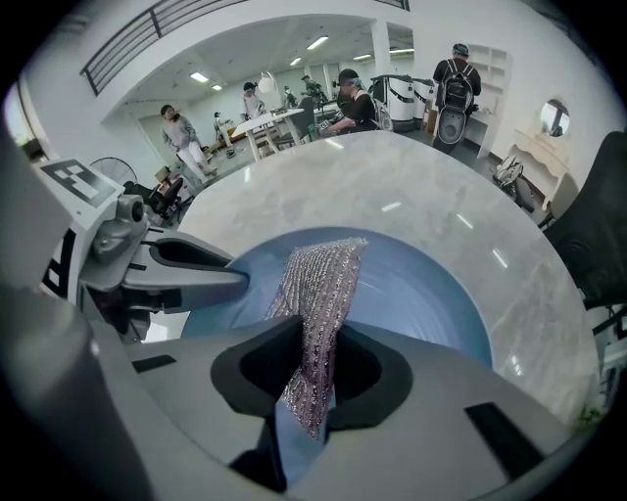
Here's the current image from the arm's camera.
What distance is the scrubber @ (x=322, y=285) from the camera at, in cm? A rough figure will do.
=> 10 cm
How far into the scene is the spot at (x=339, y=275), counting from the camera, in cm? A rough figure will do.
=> 9 cm
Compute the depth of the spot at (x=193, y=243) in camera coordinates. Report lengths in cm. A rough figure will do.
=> 12 cm
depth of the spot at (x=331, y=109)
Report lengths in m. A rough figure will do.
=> 2.27 m
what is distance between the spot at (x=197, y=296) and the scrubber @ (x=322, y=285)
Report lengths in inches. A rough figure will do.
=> 4 in
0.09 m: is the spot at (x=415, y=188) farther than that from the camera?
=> yes
